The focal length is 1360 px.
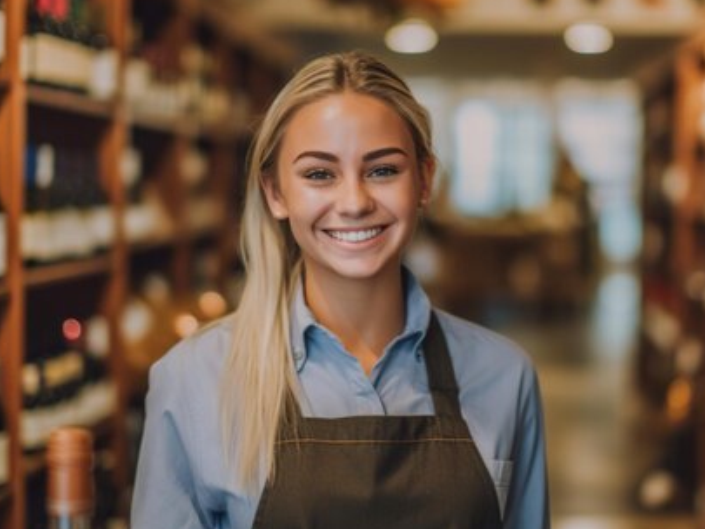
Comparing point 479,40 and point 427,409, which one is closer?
point 427,409

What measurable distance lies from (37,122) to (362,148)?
2.85 metres

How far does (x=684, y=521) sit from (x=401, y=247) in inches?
196

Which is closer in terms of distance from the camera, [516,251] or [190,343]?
[190,343]

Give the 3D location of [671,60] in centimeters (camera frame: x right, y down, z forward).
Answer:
(192, -123, 815)

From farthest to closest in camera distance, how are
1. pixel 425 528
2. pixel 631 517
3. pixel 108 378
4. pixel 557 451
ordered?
1. pixel 557 451
2. pixel 631 517
3. pixel 108 378
4. pixel 425 528

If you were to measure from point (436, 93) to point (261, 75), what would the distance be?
12634mm

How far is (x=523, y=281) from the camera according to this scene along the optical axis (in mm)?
15728

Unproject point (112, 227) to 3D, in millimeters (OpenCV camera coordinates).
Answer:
(-818, -127, 4665)

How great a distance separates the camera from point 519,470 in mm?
2127

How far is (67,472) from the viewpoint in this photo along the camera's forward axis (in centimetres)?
147

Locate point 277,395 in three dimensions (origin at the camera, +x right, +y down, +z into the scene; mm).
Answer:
(-107, 188, 1945)

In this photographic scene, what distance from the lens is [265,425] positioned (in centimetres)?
192

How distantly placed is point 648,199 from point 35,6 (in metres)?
6.37

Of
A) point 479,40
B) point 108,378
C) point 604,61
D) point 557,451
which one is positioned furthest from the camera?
point 604,61

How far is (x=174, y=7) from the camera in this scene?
566cm

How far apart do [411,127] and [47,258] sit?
7.24 feet

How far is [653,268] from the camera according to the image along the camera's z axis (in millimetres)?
9160

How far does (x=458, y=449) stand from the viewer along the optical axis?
6.41ft

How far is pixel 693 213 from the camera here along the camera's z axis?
7.09 m

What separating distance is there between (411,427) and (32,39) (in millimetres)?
2291

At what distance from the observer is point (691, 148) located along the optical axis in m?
7.16

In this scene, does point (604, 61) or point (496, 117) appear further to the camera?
point (496, 117)
